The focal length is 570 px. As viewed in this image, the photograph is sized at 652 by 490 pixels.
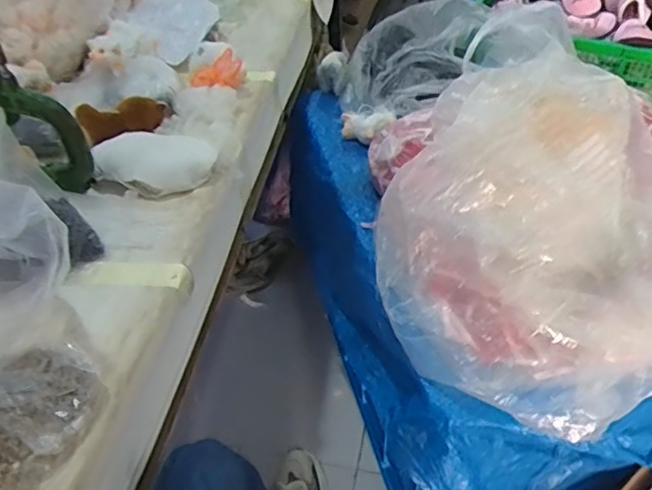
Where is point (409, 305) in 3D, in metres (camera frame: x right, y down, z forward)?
(0.126, 0.091, 0.859)

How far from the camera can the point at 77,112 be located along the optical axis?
2.910 ft

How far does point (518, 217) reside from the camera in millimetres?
809

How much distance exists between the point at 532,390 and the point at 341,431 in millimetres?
663

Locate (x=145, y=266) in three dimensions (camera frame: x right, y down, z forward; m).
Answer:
(-0.240, 0.028, 0.755)

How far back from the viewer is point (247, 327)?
1.547m

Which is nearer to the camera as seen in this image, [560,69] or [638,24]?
[560,69]

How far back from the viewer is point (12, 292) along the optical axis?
2.308ft

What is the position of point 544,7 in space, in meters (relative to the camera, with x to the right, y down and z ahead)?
(0.482, -0.523, 1.252)

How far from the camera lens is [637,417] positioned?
76.6 centimetres

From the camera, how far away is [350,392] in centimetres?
137.3

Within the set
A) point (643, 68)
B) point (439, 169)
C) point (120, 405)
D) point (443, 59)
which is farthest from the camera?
point (643, 68)

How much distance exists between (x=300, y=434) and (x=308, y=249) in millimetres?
486

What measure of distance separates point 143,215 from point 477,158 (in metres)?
0.497

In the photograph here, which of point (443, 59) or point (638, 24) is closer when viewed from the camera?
point (443, 59)

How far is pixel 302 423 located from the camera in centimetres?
135.8

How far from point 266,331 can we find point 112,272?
0.817 m

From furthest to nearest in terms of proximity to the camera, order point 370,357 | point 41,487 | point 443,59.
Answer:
point 443,59, point 370,357, point 41,487

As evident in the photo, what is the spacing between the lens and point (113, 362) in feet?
2.076

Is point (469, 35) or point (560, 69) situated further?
point (469, 35)

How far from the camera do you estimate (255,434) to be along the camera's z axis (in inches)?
53.58

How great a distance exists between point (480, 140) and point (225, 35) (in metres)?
0.695

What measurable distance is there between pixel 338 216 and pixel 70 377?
0.671 metres
